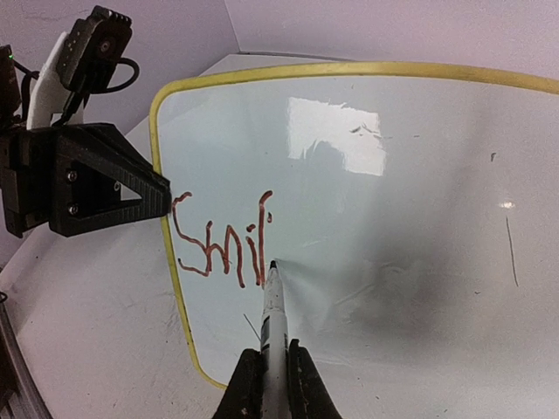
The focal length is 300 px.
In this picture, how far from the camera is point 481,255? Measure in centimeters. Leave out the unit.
10.4

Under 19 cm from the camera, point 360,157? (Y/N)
Y.

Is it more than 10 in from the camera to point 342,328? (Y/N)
N.

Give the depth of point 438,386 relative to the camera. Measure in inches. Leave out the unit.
5.1

